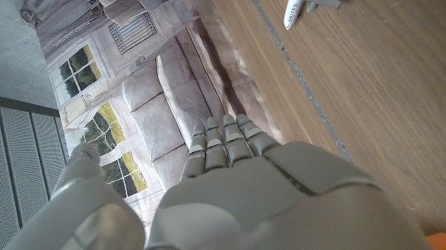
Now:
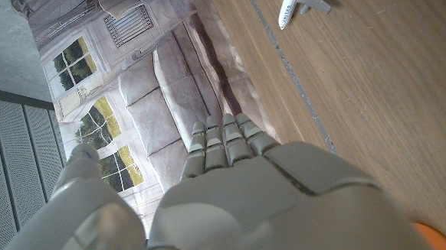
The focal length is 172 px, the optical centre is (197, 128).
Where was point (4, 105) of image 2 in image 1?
[13, 112]
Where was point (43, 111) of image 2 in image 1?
[49, 118]
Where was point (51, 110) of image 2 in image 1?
[57, 117]
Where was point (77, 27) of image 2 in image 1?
[82, 36]
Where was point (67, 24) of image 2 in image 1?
[73, 32]
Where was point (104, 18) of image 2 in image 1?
[109, 26]
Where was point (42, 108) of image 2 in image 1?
[49, 115]
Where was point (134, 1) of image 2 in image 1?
[138, 8]
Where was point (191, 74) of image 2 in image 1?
[195, 79]
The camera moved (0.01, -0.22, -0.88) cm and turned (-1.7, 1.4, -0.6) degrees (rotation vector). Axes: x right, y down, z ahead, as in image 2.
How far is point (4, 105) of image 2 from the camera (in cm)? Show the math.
In image 1: (13, 112)
Lens distortion: small
Corrected for the turn = (13, 112) rotated by (1.7, -1.4, 0.6) degrees = (3, 104)
Parallax in x = 3 - 4 = -1 px, too small to triangulate
Estimated depth ~ 126.2 cm
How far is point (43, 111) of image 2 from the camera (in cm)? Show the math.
In image 1: (49, 118)
Lens distortion: small
Corrected for the turn = (49, 118) rotated by (1.7, -1.4, 0.6) degrees = (41, 111)
Parallax in x = 41 - 43 = -2 px, too small to triangulate
Estimated depth ~ 151.0 cm
